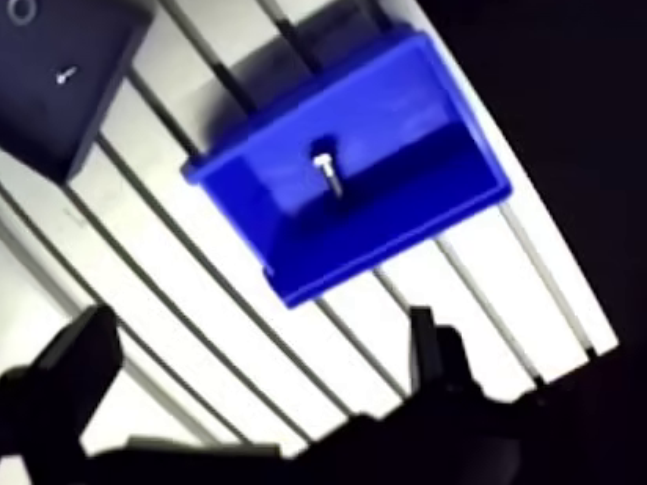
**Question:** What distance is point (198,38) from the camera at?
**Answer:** 36.6 cm, roughly.

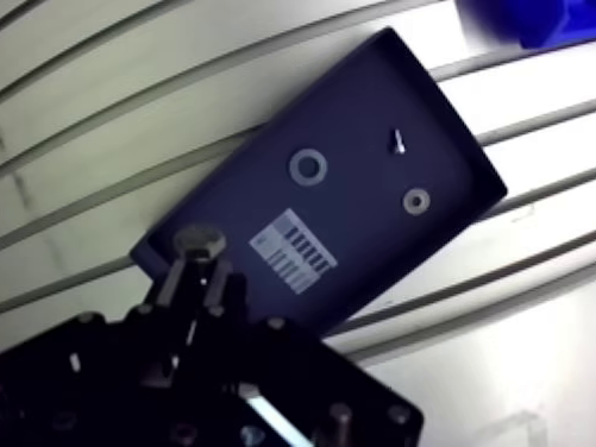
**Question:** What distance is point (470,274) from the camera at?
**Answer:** 31.2 cm, roughly.

